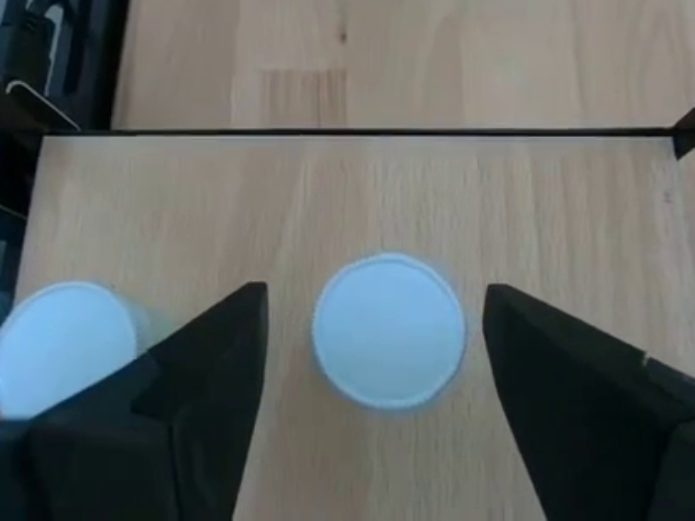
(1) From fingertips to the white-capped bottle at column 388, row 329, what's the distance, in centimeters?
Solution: ~1.6 centimeters.
